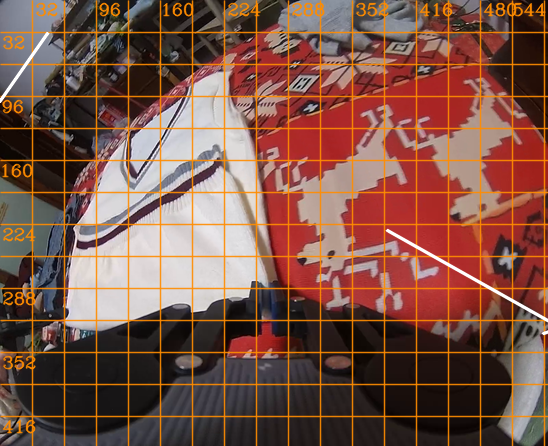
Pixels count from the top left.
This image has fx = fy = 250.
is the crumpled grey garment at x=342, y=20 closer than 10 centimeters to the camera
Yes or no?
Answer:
No.
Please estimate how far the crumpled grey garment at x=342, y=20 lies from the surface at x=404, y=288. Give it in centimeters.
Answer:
28.9 centimeters.
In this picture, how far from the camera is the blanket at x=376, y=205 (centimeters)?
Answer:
16.1 centimeters.
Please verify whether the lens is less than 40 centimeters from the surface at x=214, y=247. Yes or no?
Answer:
Yes.
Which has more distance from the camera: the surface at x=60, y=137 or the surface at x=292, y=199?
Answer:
The surface at x=60, y=137.
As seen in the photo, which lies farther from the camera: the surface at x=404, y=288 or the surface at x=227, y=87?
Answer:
The surface at x=227, y=87.
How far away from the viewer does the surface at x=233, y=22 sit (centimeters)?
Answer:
78.5 centimeters.
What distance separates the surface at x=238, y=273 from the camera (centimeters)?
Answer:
18.3 centimeters.
